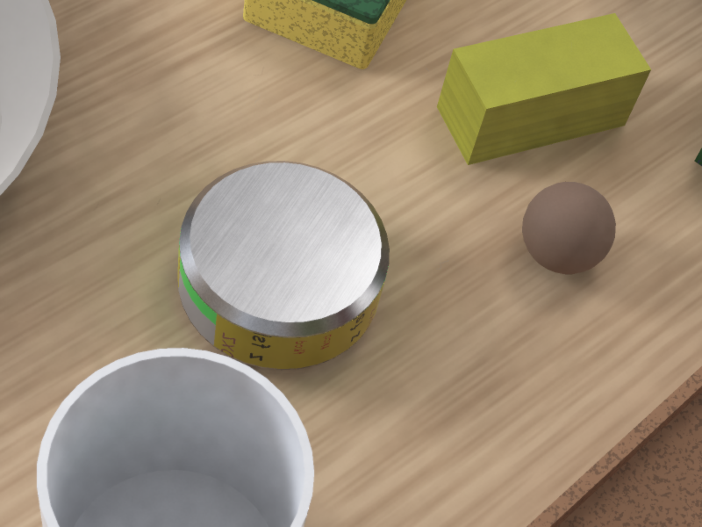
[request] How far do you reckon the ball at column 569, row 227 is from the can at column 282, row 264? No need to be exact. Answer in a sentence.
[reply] The can at column 282, row 264 lies at a distance from the ball at column 569, row 227 of about 122 mm.
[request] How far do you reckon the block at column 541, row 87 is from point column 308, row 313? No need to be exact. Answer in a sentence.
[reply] Point column 308, row 313 lies at a distance from the block at column 541, row 87 of about 157 mm.
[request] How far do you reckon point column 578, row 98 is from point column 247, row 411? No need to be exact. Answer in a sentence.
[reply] Point column 247, row 411 lies at a distance from point column 578, row 98 of about 238 mm.
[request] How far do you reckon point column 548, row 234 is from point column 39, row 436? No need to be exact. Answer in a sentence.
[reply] Point column 39, row 436 lies at a distance from point column 548, row 234 of about 222 mm.
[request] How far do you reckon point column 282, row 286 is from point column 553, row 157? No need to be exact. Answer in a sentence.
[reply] Point column 553, row 157 lies at a distance from point column 282, row 286 of about 167 mm.
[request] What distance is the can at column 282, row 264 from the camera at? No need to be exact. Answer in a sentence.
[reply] Measured from the camera, the can at column 282, row 264 is 542 mm away.
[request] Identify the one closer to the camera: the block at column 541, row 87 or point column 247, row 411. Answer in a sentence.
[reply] For the block at column 541, row 87 versus point column 247, row 411, closer to the camera is point column 247, row 411.
